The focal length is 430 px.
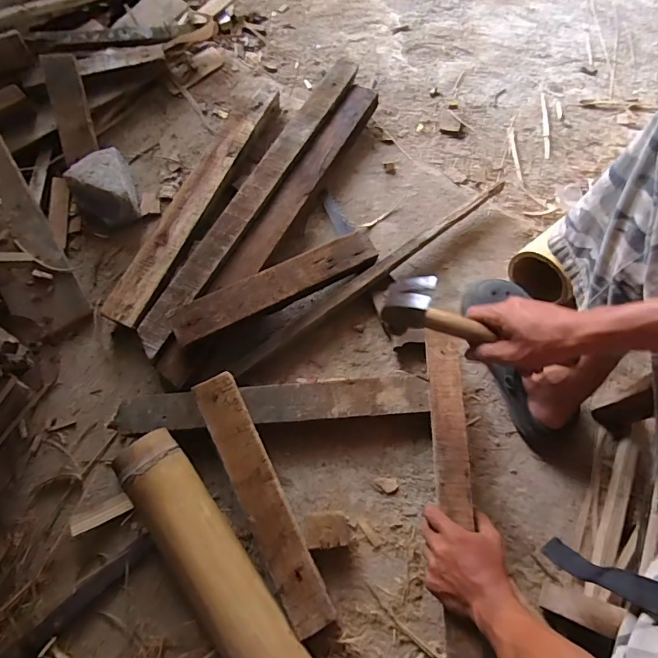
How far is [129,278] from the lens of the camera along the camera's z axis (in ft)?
2.468

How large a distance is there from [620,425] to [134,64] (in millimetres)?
1143

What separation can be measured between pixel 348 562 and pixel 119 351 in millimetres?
508

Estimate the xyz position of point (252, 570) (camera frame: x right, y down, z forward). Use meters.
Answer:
(-0.102, 0.323, 0.581)

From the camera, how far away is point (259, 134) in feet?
2.966

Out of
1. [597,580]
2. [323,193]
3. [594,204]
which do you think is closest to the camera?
[597,580]

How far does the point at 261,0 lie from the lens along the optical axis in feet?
3.681

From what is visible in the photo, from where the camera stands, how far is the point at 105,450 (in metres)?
0.696

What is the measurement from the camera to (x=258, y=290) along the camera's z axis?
27.95 inches

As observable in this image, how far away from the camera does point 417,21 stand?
111.1 cm

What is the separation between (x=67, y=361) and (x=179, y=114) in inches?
22.60

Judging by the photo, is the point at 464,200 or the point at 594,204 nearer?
the point at 594,204

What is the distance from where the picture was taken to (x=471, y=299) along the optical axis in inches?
27.19

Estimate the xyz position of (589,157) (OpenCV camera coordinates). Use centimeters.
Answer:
(56.4, -37.2, 93.8)

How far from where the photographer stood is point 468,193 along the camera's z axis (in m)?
0.866

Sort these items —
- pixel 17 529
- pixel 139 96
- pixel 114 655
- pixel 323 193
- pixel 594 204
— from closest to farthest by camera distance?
pixel 594 204 < pixel 114 655 < pixel 17 529 < pixel 323 193 < pixel 139 96

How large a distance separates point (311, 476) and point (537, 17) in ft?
4.131

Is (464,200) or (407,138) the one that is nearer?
(464,200)

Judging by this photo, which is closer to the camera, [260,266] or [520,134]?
[260,266]

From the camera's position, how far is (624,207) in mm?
478

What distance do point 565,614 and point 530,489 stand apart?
0.545 feet

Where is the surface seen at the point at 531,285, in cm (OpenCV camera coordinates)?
(33.8, -7.2, 72.2)

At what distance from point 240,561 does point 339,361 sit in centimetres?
33.0
